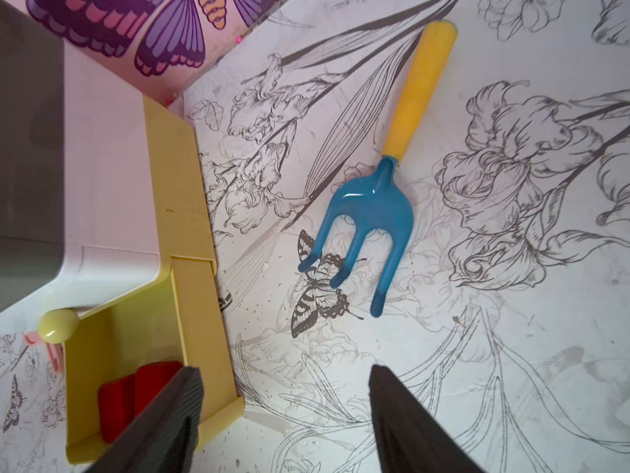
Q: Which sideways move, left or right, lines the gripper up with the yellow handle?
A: right
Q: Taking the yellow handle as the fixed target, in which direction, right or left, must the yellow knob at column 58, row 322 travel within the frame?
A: right
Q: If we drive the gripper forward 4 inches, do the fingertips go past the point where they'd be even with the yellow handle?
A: no
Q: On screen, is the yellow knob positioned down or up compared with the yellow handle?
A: down
